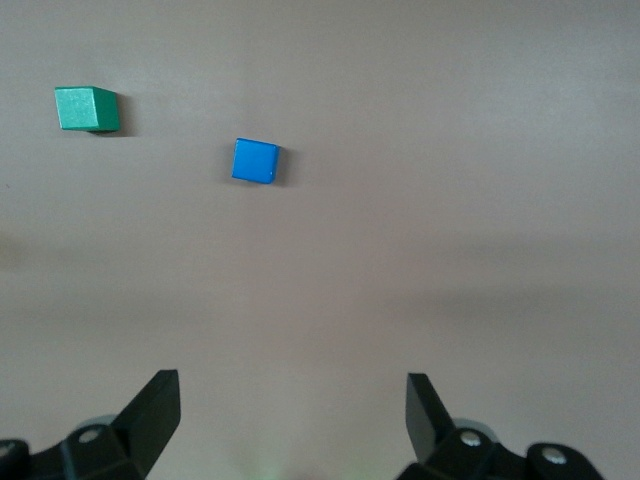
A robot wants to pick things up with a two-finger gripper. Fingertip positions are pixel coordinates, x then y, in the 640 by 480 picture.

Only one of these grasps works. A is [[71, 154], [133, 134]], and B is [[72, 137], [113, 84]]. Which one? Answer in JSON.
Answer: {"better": "B", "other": "slips"}

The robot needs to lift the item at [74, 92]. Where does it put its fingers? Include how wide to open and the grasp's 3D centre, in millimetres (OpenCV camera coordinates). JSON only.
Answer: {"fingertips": [[89, 81], [95, 140]], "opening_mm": 72, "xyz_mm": [-296, -167, 492]}

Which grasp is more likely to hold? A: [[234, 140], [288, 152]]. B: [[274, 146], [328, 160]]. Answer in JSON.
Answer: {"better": "A", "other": "finger_hits_object"}

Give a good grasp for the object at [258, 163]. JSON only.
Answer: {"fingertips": [[231, 156], [286, 166]]}

